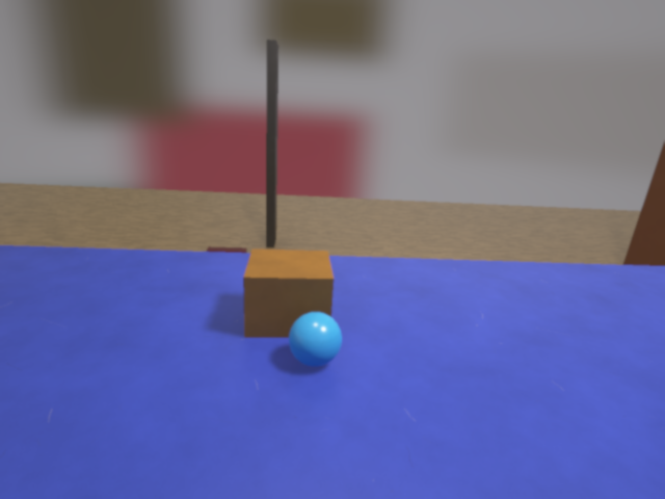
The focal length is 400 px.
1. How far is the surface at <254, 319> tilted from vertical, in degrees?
0 deg
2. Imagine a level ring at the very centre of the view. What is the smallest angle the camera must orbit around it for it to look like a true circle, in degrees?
70 deg
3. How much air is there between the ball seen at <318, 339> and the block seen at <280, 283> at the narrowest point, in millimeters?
14 millimeters
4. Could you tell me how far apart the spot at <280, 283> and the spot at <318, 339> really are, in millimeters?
65 millimeters
